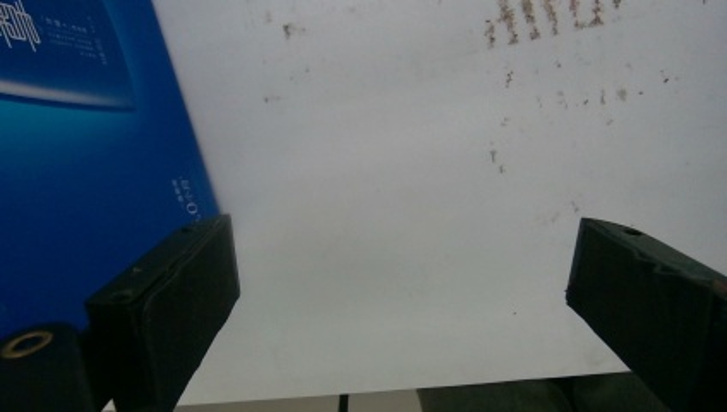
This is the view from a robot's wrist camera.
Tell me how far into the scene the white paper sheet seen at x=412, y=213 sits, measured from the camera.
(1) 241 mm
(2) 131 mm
1
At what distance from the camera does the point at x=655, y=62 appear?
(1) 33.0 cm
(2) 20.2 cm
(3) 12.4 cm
2
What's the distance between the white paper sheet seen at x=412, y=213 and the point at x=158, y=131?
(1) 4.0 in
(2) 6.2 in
2
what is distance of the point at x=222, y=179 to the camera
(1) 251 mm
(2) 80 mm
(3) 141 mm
1
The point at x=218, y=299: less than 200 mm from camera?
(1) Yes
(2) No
1
